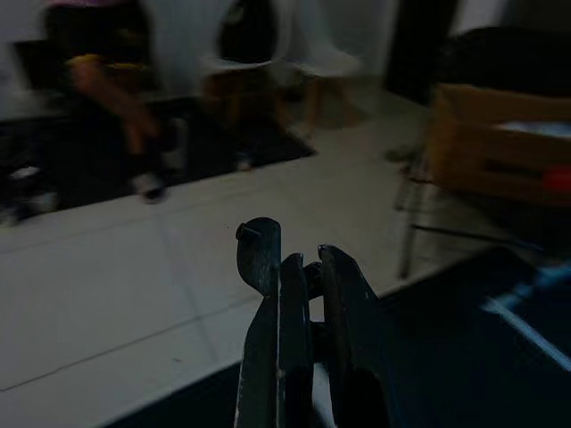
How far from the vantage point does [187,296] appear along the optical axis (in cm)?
109.7

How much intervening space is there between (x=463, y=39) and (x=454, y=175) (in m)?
0.472

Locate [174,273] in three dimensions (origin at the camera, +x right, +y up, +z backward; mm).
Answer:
(-356, -203, -1172)

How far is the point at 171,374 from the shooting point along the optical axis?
891mm

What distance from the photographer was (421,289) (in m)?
1.157

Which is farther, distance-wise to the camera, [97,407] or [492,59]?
[492,59]

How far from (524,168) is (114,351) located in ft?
3.622

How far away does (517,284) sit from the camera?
1.190m

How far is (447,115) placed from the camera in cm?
86.9

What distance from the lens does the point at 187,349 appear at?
3.121 feet

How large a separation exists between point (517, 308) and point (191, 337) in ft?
3.167

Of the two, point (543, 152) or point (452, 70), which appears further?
point (452, 70)

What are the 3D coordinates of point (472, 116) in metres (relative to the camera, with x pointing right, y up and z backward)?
(0.539, 0.270, -1.052)

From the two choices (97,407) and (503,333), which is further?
(503,333)

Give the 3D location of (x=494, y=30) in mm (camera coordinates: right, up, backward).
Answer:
(619, 530, -1079)

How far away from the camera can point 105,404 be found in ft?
2.735

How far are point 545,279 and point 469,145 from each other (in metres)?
0.685

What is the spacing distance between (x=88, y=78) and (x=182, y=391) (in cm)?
103.2

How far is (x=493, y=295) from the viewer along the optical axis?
45.06 inches

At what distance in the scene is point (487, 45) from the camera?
42.40 inches

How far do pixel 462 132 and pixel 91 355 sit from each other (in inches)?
41.64
